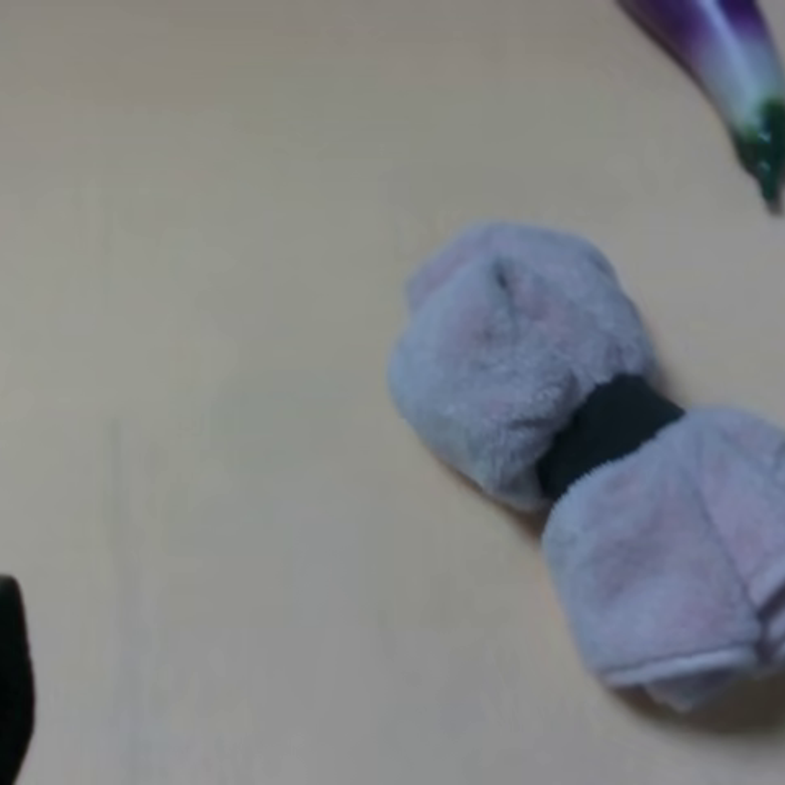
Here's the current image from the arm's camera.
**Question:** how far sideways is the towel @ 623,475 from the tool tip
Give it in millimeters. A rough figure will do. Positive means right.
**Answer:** +74

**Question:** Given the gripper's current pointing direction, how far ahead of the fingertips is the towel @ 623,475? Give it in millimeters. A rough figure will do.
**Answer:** 182

